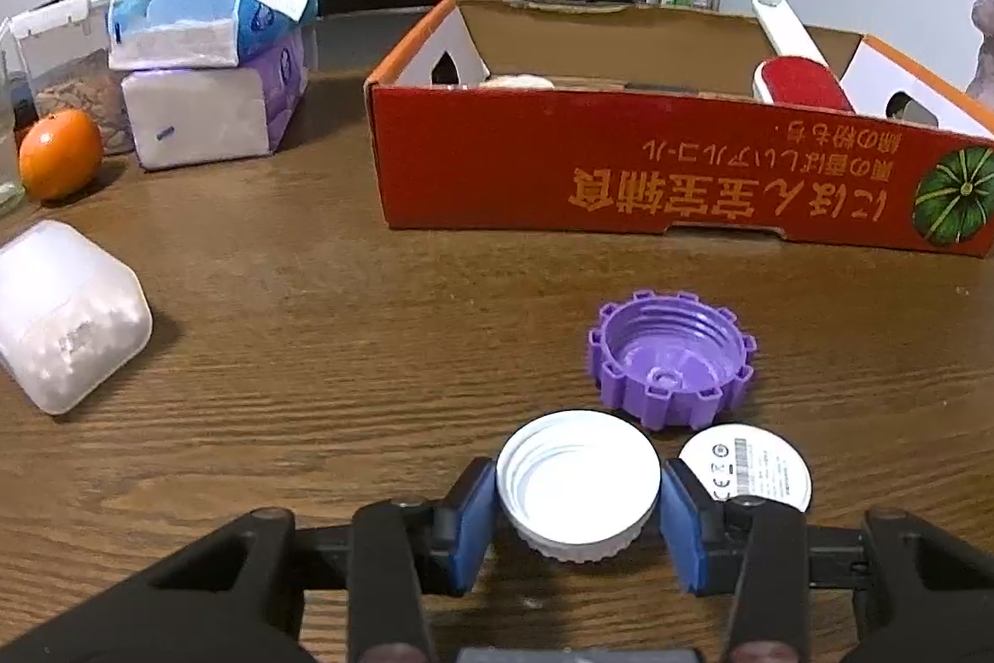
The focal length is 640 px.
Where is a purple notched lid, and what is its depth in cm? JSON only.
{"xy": [672, 360], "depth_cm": 21.7}
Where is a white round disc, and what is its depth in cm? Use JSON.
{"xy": [747, 467], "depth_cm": 17.9}
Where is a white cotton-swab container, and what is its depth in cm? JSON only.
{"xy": [60, 316], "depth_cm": 17.9}
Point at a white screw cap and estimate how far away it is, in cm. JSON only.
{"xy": [578, 484], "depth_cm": 15.4}
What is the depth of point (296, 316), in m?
0.24
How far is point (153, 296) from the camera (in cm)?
24.2
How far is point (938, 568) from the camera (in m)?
0.08
